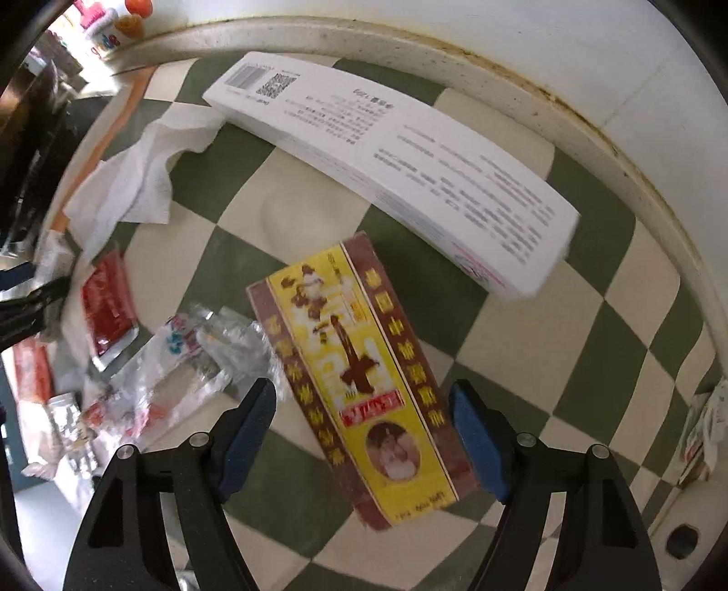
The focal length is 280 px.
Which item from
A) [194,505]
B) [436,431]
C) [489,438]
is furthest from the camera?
[436,431]

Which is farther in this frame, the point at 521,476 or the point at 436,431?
the point at 436,431

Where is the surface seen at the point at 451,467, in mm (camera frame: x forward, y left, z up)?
(113, -42, -76)

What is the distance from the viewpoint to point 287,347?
12.2 centimetres

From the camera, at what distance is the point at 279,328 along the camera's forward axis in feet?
0.403

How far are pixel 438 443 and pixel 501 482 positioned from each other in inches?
2.28

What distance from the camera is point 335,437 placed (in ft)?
0.387

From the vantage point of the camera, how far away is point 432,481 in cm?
11.3

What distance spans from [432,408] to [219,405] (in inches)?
4.79

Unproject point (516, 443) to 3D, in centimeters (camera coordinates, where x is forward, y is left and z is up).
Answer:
(7.0, -4.7, -4.2)

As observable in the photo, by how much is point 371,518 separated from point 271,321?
0.111 metres

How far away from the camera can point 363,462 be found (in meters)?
0.116

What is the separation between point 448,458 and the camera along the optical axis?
4.49 inches

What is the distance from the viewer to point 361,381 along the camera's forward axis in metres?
0.120

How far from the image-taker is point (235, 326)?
0.475 ft

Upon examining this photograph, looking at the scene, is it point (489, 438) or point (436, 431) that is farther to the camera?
point (436, 431)

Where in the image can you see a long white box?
(401, 168)

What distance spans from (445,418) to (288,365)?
75mm
